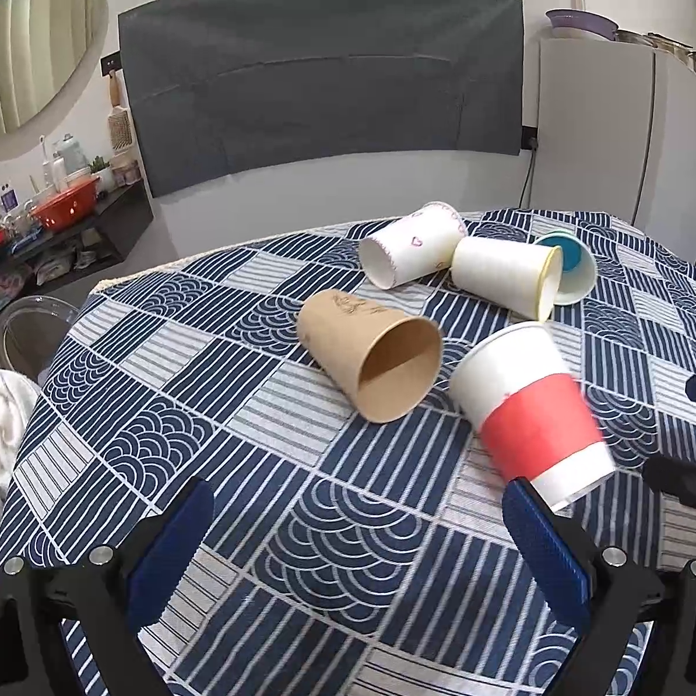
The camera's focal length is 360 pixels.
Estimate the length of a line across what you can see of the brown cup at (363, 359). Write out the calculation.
True span ~ 5.8 cm
Edges: (350, 400), (381, 305)
Span in pixels = sqrt((381 - 350)**2 + (400 - 305)**2) = 100 px
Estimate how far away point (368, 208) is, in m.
1.003
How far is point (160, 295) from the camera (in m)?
0.366
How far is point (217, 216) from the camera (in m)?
0.907
